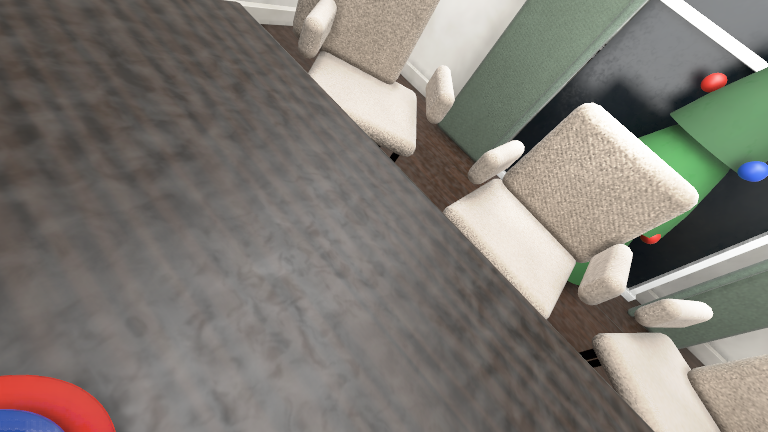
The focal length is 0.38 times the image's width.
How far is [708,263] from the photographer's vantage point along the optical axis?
203.4cm

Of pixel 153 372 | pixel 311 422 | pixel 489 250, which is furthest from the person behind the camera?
pixel 489 250

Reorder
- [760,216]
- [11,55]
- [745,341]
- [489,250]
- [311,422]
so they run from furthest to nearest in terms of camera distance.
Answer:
[745,341]
[760,216]
[489,250]
[11,55]
[311,422]

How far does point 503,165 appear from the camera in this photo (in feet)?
4.01

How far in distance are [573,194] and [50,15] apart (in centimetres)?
163.3

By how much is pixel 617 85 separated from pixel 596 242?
1.29m

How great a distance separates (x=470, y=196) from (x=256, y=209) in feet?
3.33

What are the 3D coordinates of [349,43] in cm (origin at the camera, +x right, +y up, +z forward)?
(-16.2, 81.0, 144.1)

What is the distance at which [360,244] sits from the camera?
1.839 ft

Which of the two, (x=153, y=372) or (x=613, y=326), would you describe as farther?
(x=613, y=326)

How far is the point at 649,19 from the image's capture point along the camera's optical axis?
1779mm

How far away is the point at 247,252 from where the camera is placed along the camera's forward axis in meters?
0.46

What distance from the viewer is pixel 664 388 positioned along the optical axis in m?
1.16

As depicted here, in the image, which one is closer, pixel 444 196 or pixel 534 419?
pixel 534 419

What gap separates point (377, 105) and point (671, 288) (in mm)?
2657

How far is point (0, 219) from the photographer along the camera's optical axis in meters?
0.35

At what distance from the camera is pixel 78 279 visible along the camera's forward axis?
347 millimetres

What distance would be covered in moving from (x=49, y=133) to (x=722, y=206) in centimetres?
295.8

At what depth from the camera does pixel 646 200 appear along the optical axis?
1.17m

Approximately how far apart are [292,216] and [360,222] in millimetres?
129

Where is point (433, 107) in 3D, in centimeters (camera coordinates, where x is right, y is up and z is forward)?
(21.7, 47.6, 134.6)

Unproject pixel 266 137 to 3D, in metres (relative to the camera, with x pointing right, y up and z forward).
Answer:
(-0.233, 0.156, 0.608)

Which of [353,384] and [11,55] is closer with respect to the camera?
[353,384]
